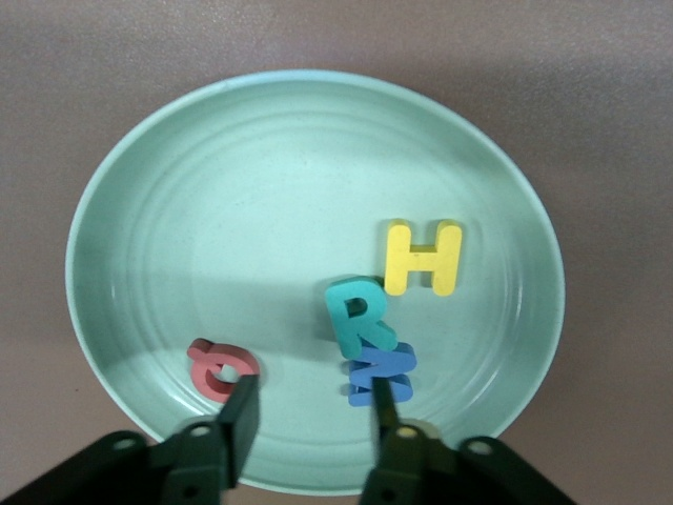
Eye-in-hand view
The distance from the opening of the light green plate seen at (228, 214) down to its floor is 1.0 in.
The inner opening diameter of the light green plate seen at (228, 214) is 7.4 in.
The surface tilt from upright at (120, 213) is 38 degrees.
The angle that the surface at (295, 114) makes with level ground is 39 degrees.
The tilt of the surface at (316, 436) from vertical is 65 degrees.
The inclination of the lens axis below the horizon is 65 degrees.
